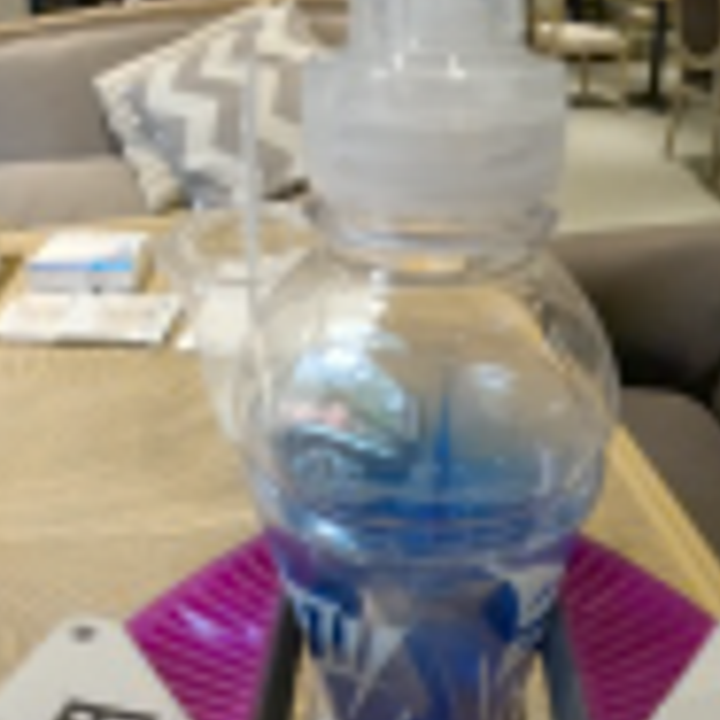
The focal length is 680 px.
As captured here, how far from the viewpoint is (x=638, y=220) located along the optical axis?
232.0 centimetres

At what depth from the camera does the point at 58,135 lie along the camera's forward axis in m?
1.39

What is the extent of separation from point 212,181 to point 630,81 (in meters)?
3.84

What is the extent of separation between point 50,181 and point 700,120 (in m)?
3.65

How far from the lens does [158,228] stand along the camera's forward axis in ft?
1.95

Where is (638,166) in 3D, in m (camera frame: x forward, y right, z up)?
(2.817, 1.271, 0.866)

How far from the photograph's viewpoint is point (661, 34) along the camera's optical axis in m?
3.74

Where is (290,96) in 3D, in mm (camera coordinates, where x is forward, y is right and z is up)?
(1185, -137, 483)

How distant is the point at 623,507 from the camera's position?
31.9 centimetres

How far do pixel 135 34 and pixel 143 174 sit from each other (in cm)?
37.7

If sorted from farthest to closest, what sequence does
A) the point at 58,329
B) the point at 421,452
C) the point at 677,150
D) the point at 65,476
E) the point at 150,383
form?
the point at 677,150 → the point at 58,329 → the point at 150,383 → the point at 65,476 → the point at 421,452

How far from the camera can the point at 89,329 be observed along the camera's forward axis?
450 mm

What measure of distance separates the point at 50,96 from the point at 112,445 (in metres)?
1.32

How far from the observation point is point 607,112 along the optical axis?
3611 mm

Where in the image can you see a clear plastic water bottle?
(421, 414)

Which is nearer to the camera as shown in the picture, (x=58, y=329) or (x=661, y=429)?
(x=58, y=329)

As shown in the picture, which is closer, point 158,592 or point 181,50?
point 158,592

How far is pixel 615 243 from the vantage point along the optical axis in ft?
2.53
